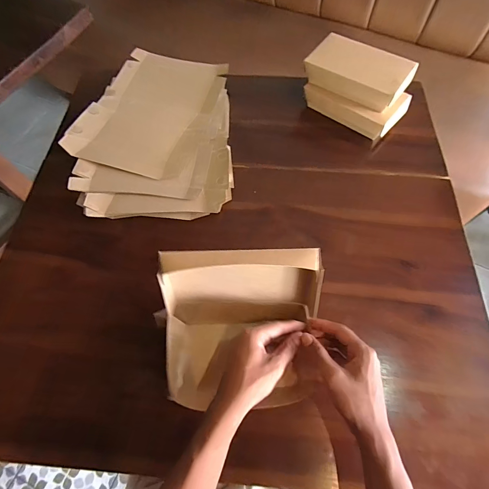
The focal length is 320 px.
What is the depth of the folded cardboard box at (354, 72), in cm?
62.6
